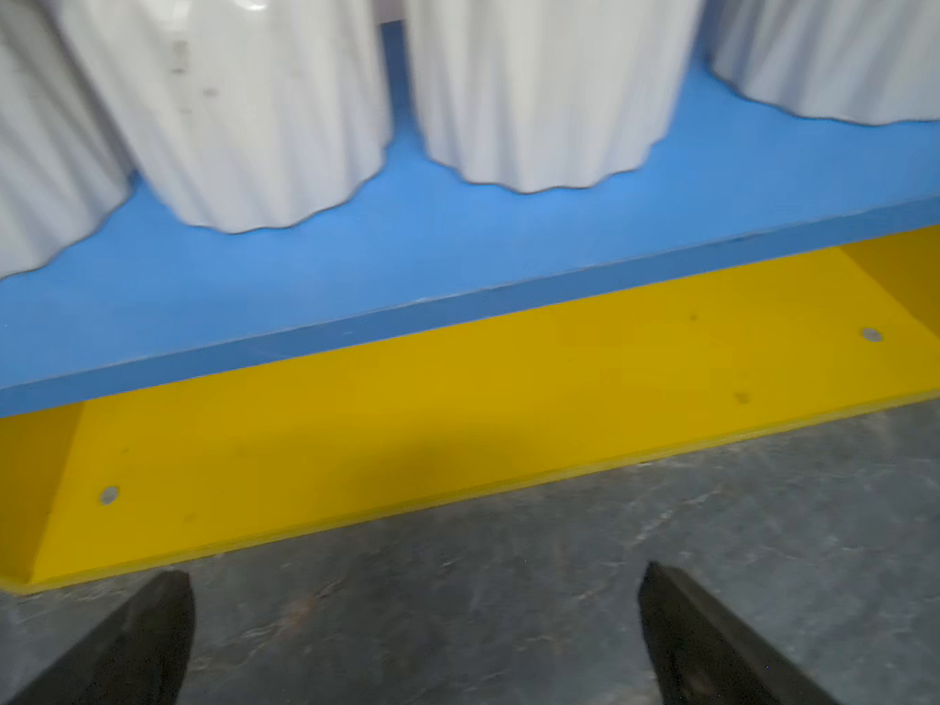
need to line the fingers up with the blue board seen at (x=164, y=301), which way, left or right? left
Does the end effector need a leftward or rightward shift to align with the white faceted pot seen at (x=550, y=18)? right
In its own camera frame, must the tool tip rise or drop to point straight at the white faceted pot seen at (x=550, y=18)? up
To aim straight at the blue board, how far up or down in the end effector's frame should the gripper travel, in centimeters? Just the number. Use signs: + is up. +3.3
